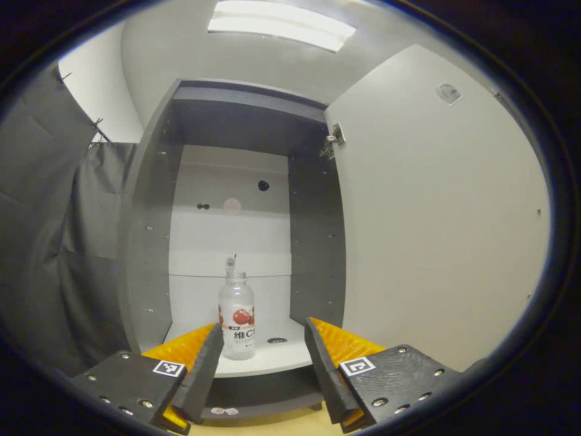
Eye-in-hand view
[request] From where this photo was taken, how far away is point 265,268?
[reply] 21.8 in
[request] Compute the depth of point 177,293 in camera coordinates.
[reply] 16.6 in
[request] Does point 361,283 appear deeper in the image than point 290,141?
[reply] nope
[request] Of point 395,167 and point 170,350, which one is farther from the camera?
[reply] point 395,167
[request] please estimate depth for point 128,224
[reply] 7.2 in
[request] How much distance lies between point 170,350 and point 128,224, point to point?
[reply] 7.6 in
